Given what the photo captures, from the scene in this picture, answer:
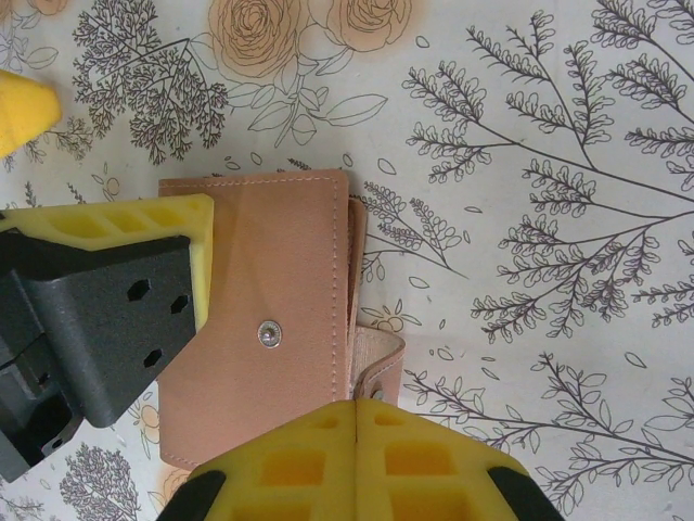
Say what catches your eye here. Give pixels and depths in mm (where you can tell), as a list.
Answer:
- small silver snap (269, 334): 135 mm
- short strap (380, 364)

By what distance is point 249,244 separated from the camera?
136 mm

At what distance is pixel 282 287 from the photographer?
0.133m

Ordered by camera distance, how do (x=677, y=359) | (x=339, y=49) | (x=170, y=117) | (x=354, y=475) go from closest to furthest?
1. (x=354, y=475)
2. (x=677, y=359)
3. (x=339, y=49)
4. (x=170, y=117)

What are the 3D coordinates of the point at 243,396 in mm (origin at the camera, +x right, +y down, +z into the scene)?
(-36, 45, 141)

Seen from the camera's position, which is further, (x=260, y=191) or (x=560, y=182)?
(x=260, y=191)

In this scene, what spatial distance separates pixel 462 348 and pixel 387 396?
0.088 ft

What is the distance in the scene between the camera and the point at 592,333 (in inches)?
4.50

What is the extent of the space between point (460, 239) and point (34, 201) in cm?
19.5

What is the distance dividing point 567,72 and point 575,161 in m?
0.023

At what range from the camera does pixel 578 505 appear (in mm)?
121

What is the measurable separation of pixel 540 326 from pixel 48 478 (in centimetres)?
25.1

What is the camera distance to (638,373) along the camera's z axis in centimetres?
11.1

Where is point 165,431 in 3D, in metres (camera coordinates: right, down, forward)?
(-0.068, 0.063, 0.155)

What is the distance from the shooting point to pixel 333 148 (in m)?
0.137

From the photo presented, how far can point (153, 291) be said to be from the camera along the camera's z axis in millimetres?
103

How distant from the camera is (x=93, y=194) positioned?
0.593 ft

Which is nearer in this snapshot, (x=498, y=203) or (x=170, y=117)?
(x=498, y=203)
